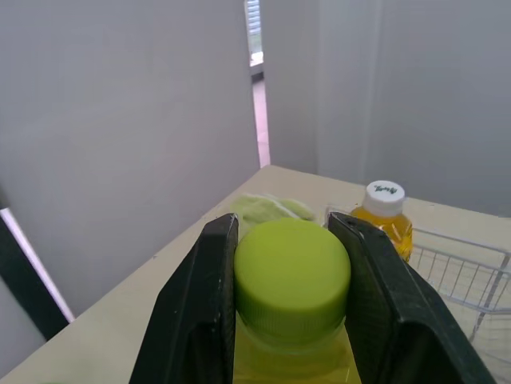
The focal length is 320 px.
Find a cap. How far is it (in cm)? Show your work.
Location: (384, 199)
Endpoints: (365, 194), (402, 202)
Size in pixels = √((402 - 365)² + (202 - 194)²) = 38 px
Physical size ≈ 2.9 cm
Distance from the camera = focal length · physical size / size in pixels = 320 · 2.9 / 38 = 24.4 cm
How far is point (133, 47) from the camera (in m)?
0.614
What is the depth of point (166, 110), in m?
0.713
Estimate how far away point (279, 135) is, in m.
1.020
